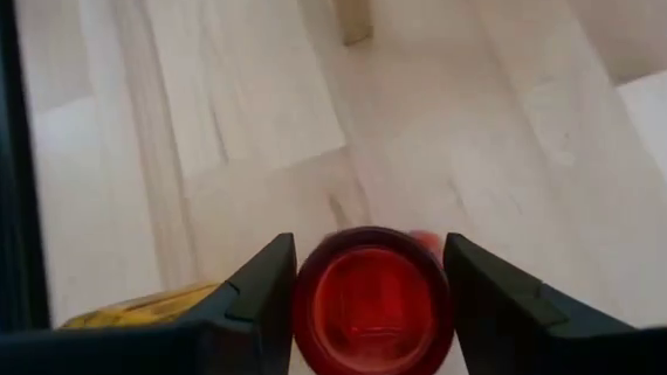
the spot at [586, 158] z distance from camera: 0.190 m.
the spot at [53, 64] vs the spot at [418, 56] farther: The spot at [53, 64].
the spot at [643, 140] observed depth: 0.187 m.
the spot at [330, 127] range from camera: 0.219 m.
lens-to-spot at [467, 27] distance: 0.216 m.
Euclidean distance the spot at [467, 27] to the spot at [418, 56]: 0.033 m.
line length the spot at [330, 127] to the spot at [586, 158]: 0.137 m.
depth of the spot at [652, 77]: 0.192 m.
